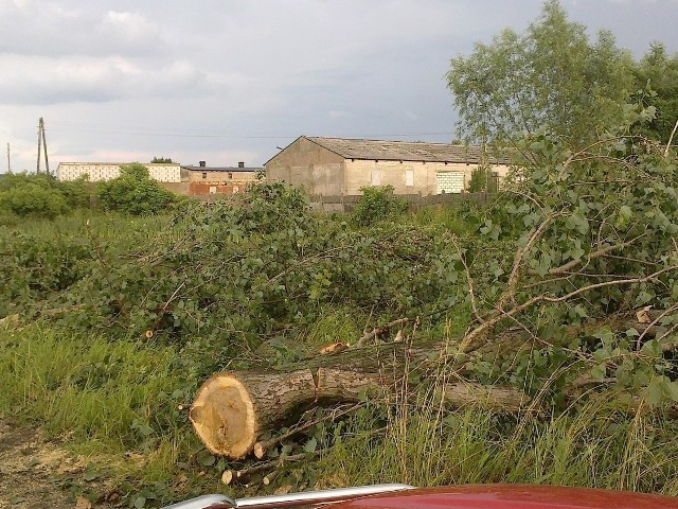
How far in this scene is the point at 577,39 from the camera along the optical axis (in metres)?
33.8

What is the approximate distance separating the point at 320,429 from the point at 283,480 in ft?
1.20

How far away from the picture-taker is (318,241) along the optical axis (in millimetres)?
7518

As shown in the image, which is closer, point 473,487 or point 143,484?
point 473,487

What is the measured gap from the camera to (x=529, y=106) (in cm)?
3391

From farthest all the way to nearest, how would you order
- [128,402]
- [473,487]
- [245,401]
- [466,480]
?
[128,402] > [245,401] > [466,480] > [473,487]

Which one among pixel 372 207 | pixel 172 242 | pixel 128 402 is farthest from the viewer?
pixel 372 207

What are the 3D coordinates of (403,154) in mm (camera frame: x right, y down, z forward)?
(3683, -5753, 41105)

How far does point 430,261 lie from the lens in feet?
26.7

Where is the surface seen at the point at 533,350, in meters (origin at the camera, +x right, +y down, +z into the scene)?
(1.14, 0.56, 4.21)

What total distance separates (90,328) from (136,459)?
2700mm

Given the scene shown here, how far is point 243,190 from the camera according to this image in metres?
8.40

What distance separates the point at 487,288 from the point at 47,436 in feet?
11.1

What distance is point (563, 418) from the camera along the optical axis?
3914 mm

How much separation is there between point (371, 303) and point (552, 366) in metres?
3.75

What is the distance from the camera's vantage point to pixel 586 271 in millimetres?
4883

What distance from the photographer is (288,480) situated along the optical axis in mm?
4282

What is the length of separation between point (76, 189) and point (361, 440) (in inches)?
1019

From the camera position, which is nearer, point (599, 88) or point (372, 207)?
point (372, 207)

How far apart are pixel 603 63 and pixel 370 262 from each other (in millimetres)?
29773

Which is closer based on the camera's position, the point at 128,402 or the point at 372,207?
the point at 128,402

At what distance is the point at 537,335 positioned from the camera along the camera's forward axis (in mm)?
4309

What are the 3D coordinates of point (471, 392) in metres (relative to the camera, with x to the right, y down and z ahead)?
(0.78, 0.81, 4.24)
